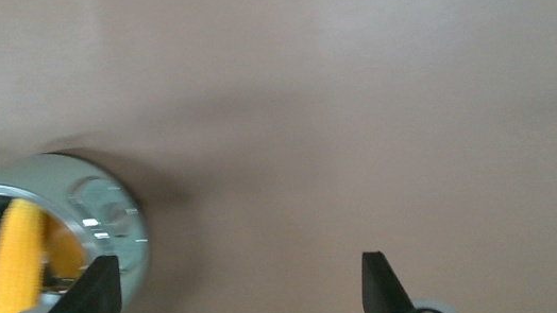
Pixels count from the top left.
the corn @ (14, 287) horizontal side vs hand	left
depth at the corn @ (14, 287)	44.7cm
